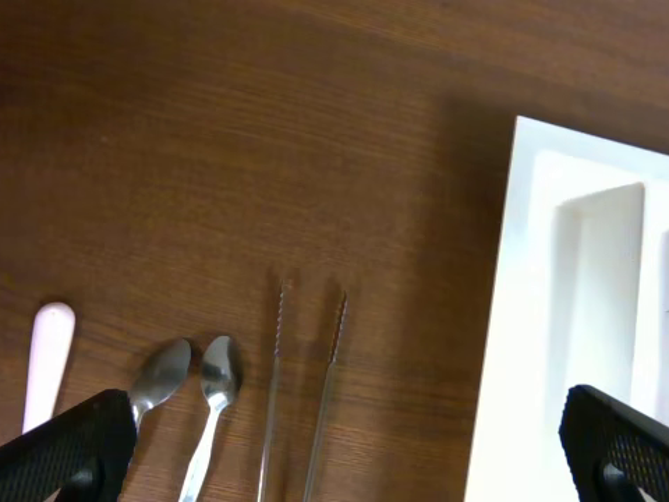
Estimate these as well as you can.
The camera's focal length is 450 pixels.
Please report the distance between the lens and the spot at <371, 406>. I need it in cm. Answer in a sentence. That's 28.7 centimeters.
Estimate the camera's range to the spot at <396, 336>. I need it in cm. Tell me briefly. About 29.7 centimeters from the camera.
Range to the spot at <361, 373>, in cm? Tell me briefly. About 29.1 centimeters.
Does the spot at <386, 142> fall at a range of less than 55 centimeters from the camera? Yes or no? Yes.
